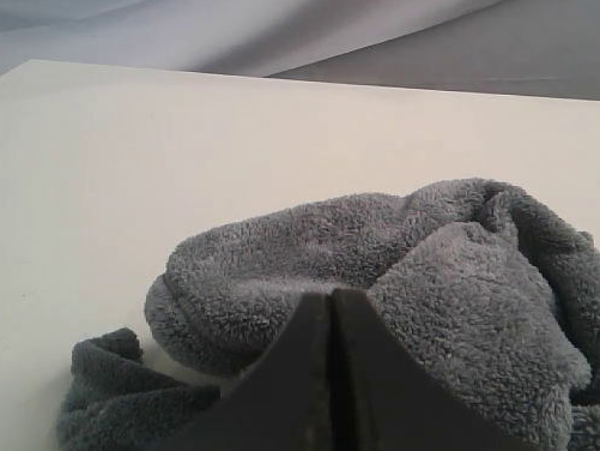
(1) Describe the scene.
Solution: A crumpled, fluffy grey cloth that looks like a towel lies on a plain, pale flat surface. A dark, blurry gripper reaches in from the bottom of the view, in front of the cloth. Behind the surface is a plain greyish background.
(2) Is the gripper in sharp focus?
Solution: No, it's blurry
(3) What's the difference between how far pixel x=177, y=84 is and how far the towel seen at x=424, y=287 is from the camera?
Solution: 17.9 in
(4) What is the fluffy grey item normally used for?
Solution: Drying or wiping things
